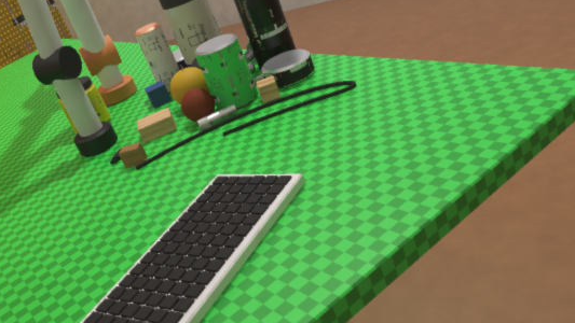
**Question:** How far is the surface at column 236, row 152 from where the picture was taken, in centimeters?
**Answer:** 87.4 cm.

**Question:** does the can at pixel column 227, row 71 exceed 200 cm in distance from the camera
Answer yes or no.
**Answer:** No.

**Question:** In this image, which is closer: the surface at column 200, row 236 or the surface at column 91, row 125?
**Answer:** The surface at column 200, row 236.

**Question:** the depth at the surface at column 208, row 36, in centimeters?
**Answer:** 116.5 cm.

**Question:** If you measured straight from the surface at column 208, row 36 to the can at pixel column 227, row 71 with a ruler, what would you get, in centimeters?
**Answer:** 21.5 cm.

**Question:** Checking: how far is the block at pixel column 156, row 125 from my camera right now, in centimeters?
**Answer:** 101.4 cm.

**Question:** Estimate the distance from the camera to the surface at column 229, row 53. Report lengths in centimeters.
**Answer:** 97.2 cm.

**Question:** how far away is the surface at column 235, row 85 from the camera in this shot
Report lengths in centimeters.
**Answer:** 99.3 cm.

